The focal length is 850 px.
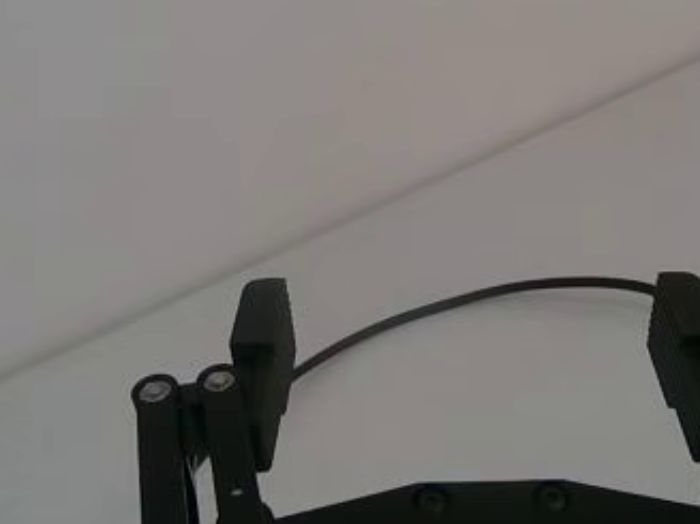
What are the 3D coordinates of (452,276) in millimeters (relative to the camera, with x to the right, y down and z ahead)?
(53, 7, 430)

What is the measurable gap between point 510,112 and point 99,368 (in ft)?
0.946

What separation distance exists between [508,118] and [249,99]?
176 millimetres

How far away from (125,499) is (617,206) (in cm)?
28.0

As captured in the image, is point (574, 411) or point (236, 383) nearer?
point (236, 383)

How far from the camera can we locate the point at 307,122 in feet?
1.556

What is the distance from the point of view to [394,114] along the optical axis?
19.55 inches

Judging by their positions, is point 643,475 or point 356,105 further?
point 356,105

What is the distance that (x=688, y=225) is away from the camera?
1.342 ft

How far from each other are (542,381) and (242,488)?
237mm

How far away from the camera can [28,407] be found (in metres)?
0.435

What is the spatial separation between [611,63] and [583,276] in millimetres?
227

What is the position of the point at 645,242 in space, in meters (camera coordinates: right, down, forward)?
(0.147, -0.010, 0.407)

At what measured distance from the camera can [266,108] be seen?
46.0cm

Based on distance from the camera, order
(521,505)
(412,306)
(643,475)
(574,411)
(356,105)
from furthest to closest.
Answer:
(356,105) → (412,306) → (574,411) → (643,475) → (521,505)

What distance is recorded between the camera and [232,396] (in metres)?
0.146

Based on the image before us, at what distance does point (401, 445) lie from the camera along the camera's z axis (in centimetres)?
33.8

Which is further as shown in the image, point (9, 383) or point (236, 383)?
point (9, 383)

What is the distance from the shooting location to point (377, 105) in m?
0.489

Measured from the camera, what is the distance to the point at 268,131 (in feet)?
1.528

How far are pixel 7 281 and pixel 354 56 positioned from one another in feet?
0.701

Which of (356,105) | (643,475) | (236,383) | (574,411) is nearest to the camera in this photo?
(236,383)

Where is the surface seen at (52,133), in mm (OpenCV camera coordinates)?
(-141, -62, 417)
